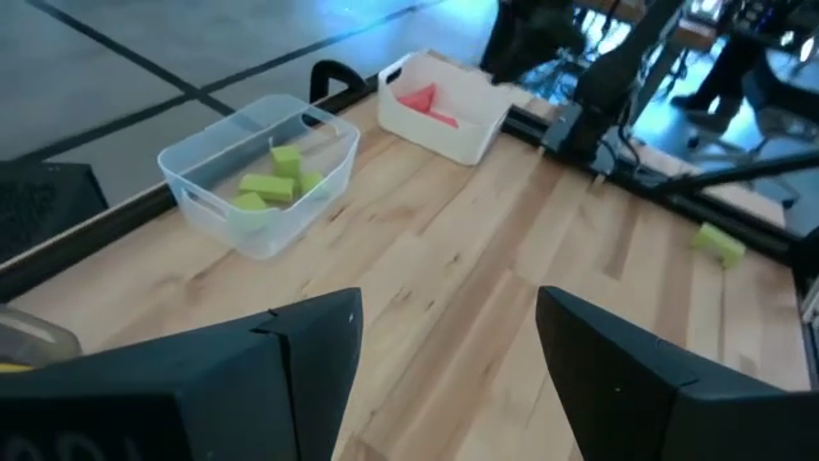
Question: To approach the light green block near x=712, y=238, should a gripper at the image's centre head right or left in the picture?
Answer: Right

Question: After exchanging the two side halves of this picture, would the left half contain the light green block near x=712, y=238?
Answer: Yes

